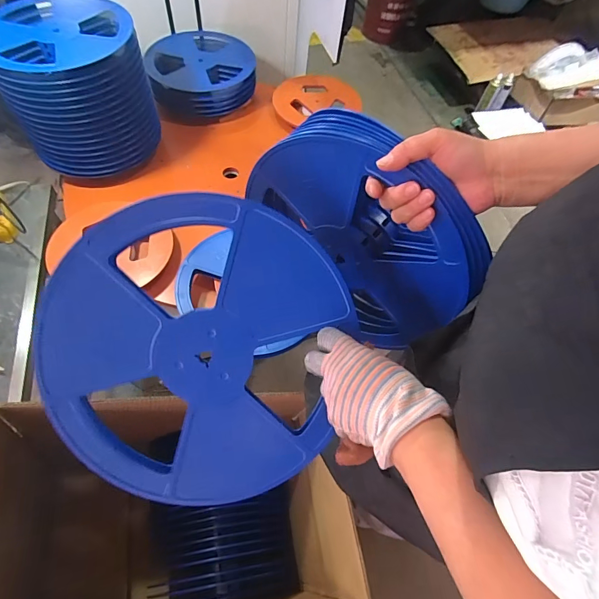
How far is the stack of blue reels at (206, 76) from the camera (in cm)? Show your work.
Endpoints: (144, 66), (256, 66)
Physical size ~ 32.6 cm
Apparent size = 256 - 144 = 112 px
Focal length ~ 380 px
Distance from the camera = focal length * physical size / apparent size = 380 * 32.6 / 112 = 110.6 cm
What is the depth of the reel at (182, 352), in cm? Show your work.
Endpoints: (35, 320), (355, 320)
Physical size ~ 33.3 cm
Apparent size = 355 - 35 = 320 px
Distance from the camera = focal length * physical size / apparent size = 380 * 33.3 / 320 = 39.5 cm
